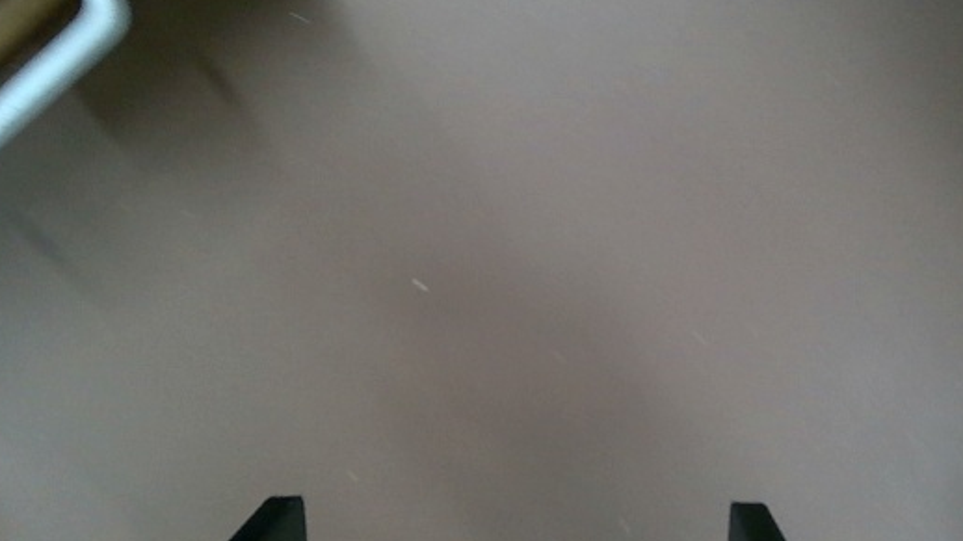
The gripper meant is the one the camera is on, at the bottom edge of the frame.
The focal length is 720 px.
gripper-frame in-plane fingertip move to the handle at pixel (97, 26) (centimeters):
20.1 to the left / 14.5 up
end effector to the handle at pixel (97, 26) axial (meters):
0.177
